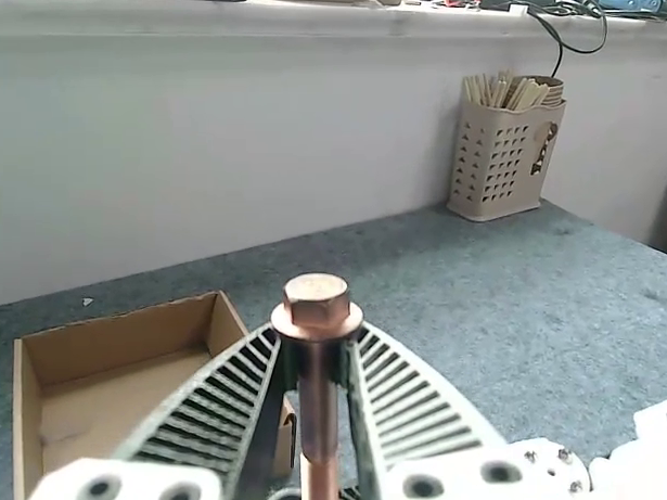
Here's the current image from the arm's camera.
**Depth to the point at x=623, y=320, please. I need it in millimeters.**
502mm from the camera.

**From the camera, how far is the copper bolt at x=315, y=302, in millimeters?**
114mm or so.

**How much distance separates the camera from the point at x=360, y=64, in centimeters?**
The depth is 55.8cm.

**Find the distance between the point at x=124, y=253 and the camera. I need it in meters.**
Close to 0.505m.

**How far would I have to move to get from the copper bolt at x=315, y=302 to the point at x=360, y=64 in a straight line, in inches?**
That's roughly 19.6in.

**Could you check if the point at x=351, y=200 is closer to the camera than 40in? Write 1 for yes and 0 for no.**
1

